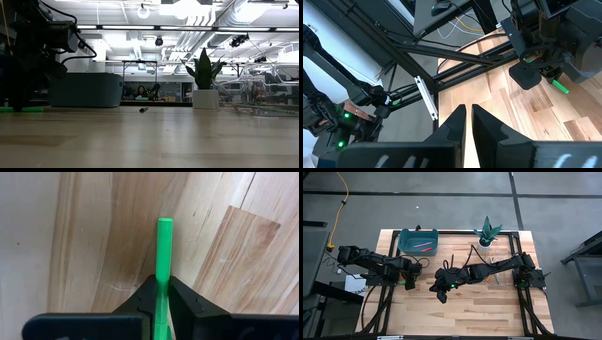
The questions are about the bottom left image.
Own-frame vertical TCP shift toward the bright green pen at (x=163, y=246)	Up
